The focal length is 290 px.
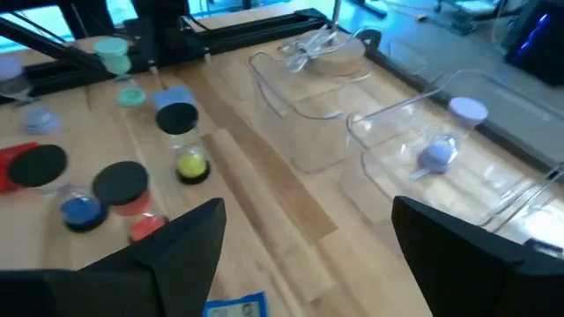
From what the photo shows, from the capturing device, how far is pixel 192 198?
361 mm

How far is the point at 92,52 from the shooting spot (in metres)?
0.576

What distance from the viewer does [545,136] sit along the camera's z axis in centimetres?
48.7

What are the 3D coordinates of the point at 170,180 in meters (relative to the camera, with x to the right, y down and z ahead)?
(-0.155, 0.029, 0.377)

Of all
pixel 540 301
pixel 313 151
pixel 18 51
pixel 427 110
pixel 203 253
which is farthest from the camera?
pixel 18 51

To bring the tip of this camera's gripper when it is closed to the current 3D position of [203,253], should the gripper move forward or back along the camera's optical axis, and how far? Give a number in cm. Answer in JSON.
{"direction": "back", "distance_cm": 2.6}

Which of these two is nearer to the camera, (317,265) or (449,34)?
(317,265)

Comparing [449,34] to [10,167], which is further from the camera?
[449,34]

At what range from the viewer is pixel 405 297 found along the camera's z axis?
11.56 inches

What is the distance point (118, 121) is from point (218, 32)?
1.019 feet

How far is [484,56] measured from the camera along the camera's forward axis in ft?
8.437

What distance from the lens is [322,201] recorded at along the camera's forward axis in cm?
36.9

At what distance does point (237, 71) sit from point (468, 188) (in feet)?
1.457

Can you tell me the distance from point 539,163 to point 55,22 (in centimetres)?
113.9

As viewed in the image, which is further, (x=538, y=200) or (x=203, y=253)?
(x=538, y=200)

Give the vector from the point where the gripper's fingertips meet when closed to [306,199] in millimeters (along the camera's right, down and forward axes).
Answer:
(13, 35, 260)

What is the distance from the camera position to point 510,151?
0.446m

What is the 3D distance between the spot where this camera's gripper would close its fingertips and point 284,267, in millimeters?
223

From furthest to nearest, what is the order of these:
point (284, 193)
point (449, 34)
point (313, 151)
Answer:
point (449, 34), point (313, 151), point (284, 193)

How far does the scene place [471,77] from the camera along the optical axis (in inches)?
89.46

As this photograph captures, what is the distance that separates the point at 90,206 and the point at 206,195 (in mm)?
127

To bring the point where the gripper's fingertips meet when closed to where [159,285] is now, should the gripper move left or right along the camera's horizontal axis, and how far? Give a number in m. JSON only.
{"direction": "left", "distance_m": 0.038}

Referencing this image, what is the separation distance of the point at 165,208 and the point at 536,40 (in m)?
3.121

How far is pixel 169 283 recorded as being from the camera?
6.4 cm

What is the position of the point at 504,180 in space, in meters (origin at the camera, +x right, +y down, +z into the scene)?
(0.315, 0.032, 0.410)

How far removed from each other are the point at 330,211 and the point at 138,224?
0.218m

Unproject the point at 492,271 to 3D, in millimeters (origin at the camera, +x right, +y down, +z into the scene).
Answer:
(45, 25, 63)
